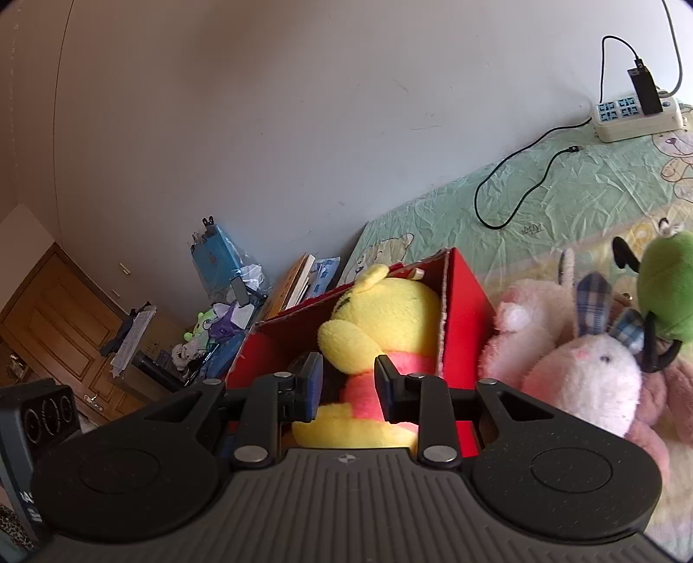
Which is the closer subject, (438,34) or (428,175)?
(438,34)

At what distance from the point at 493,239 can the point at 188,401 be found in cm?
43.0

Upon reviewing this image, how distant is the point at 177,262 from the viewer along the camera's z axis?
4.013 ft

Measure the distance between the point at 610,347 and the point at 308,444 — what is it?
7.23 inches

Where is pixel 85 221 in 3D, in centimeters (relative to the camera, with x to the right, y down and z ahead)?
(-143.6, -32.0, 129.5)

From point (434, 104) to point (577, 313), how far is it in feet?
1.61

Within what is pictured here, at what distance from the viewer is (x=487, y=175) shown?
1.783 ft

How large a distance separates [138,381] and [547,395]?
52.29 inches

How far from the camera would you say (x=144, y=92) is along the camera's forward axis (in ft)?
2.13

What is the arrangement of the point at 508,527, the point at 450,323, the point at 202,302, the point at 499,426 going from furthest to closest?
the point at 202,302 → the point at 450,323 → the point at 499,426 → the point at 508,527

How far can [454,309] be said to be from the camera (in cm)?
20.7

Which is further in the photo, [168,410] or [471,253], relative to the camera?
[471,253]

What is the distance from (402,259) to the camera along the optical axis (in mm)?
547

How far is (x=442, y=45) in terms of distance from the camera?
0.43 m

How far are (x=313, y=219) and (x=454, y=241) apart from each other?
1.459ft

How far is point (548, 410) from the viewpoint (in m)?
0.07

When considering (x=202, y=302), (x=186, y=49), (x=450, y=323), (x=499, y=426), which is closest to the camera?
(x=499, y=426)

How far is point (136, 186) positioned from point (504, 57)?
3.862ft

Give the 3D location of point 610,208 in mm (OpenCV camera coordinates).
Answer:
(316, -88, 289)

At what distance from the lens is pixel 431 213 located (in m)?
0.59

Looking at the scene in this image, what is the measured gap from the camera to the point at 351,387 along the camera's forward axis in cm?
18.7

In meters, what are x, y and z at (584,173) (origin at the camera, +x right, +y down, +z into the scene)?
(0.339, -0.156, 0.358)
